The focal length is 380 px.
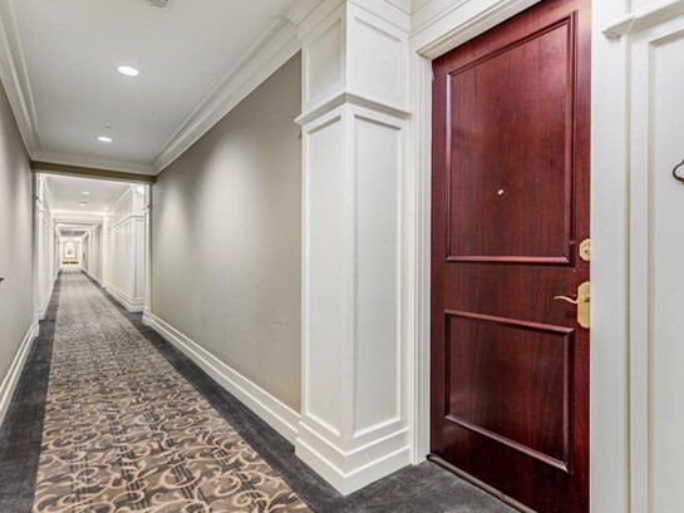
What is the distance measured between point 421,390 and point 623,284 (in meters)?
1.13

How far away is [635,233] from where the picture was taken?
131cm

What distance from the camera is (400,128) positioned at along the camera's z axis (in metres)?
2.09

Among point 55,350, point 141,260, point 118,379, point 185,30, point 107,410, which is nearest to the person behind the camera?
point 185,30

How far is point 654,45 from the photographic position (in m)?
1.27

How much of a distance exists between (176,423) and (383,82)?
2556mm

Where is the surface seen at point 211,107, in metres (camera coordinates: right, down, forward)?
(-1.21, -1.39, 3.57)

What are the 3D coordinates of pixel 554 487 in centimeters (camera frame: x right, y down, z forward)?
(89, 97, 161)

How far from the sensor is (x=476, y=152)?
1.88 metres

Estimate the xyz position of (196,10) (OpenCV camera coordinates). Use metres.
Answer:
(-0.83, -1.41, 2.20)

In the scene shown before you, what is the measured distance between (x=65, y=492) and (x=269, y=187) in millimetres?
2050

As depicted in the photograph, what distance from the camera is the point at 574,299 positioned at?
1.54 m

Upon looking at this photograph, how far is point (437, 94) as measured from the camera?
81.5 inches

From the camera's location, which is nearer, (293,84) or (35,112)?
(293,84)

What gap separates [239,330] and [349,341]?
1620 millimetres

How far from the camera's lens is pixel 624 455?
135 centimetres

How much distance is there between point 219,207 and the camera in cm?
366

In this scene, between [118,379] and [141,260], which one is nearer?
[118,379]

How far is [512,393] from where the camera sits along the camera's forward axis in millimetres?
1749

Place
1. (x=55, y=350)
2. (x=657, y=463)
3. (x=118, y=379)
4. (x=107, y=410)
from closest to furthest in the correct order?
(x=657, y=463) → (x=107, y=410) → (x=118, y=379) → (x=55, y=350)

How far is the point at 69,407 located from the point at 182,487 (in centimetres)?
163

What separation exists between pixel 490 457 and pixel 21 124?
497 centimetres

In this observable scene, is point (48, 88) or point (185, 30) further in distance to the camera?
point (48, 88)
